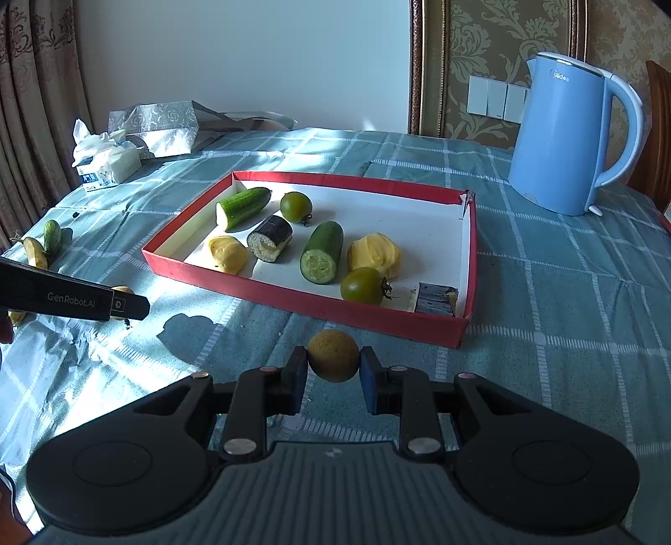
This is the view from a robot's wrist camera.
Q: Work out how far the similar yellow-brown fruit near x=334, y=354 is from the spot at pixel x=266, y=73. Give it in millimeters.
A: roughly 814 millimeters
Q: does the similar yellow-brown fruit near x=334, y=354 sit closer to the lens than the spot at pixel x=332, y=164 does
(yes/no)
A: Yes.
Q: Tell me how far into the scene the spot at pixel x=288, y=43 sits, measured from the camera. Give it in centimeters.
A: Roughly 61.4 centimeters.
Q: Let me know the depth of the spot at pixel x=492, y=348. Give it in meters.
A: It's roughly 0.219 meters from the lens.
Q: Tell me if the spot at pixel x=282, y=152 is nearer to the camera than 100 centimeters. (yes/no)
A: Yes.
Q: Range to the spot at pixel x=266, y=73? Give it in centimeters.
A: It's 68.4 centimeters away.
